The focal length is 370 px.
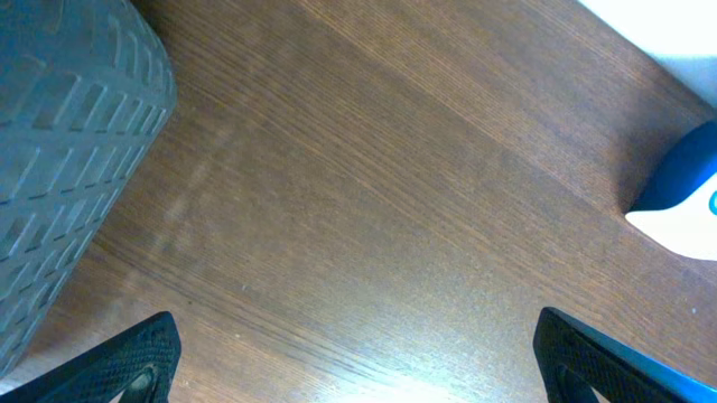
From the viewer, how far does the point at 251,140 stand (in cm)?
31.8

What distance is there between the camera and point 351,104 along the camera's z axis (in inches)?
12.81

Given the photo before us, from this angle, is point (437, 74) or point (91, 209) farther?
point (437, 74)

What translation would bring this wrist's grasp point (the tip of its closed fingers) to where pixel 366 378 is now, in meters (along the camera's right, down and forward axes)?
(0.008, 0.138, 0.257)

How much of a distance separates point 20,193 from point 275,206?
186mm

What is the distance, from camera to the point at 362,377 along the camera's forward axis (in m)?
0.352

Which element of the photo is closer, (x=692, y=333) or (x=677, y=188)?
(x=677, y=188)

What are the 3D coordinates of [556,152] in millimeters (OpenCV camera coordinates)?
(192, -49, 353)

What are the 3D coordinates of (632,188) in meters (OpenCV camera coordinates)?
(0.278, -0.014, 0.366)

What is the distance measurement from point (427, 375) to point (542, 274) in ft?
0.503

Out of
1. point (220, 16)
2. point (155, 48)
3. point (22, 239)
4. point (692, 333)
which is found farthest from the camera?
point (692, 333)

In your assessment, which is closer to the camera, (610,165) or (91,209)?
(91,209)

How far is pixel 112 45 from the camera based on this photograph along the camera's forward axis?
0.547 feet

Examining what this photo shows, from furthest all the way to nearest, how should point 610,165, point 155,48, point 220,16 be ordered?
point 610,165
point 220,16
point 155,48

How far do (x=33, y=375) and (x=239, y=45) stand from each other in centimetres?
34.1

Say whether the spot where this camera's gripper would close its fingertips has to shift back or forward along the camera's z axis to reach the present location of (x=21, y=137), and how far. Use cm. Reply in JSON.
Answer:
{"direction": "forward", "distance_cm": 4.2}

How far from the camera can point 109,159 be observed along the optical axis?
217 millimetres

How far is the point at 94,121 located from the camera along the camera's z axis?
0.580ft

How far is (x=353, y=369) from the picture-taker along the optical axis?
350 millimetres

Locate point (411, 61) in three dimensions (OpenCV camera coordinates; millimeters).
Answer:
(47, -128, 328)

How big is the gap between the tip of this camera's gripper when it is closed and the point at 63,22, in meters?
0.156

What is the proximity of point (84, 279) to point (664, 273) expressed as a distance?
566 millimetres

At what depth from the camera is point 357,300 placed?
0.343m

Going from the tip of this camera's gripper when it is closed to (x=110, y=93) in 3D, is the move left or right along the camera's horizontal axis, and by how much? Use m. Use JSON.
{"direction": "left", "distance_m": 0.122}

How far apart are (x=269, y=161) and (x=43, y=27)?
0.649 feet

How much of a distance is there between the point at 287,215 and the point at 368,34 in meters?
0.177

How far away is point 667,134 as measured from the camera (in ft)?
1.199
